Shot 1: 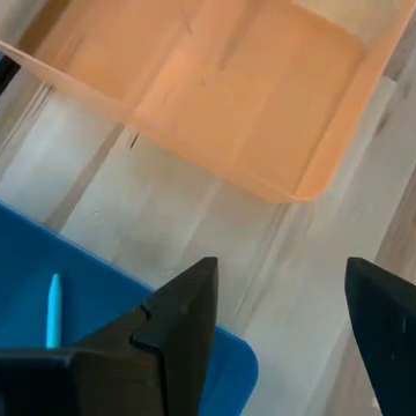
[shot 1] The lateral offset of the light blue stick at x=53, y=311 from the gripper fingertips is 6 in to the left.
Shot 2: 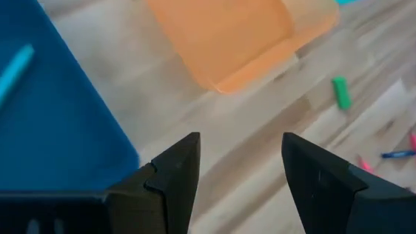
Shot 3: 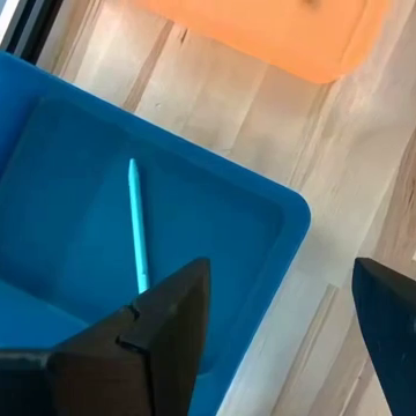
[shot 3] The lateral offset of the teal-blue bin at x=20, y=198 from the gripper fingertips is 8 in to the left.
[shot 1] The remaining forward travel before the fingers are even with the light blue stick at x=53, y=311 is 5 in.
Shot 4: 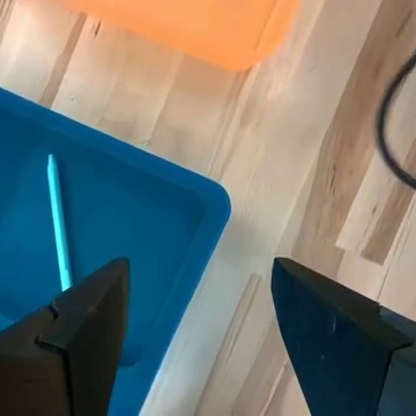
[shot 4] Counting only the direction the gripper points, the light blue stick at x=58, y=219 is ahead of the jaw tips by 8 in.
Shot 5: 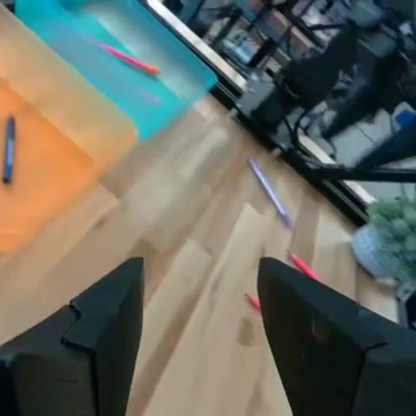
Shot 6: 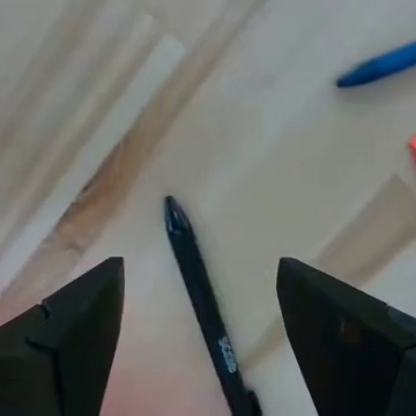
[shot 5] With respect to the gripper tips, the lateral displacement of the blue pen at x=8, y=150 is 7 in to the left.
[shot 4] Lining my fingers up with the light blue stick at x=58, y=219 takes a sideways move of 4 in to the left.
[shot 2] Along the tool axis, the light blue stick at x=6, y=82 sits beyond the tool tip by 5 in.
